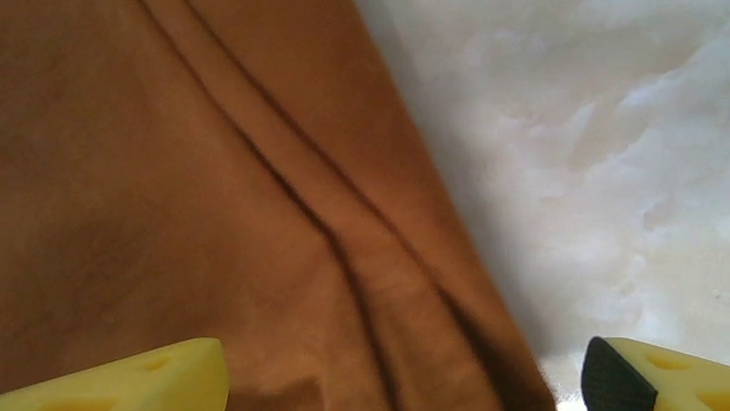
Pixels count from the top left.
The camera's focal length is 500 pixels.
[INFO] the long pants at 165,156 lateral offset from jaws: Left: 9.7 cm
[INFO] end effector to the long pants at 165,156 axial: 11.4 cm
